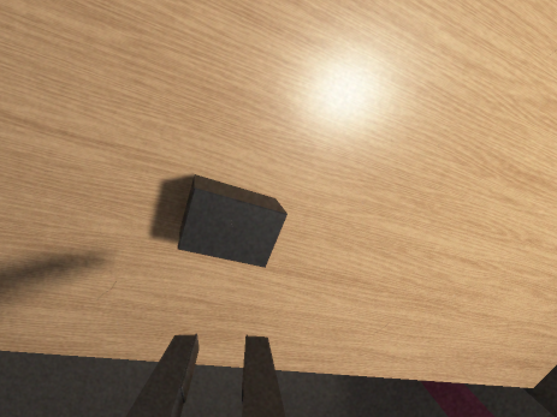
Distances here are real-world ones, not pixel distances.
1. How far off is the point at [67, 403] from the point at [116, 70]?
135.2 centimeters
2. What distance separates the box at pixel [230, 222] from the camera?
18.1 centimeters
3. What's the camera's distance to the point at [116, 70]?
16.7 centimeters
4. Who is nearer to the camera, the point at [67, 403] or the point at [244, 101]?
The point at [244, 101]
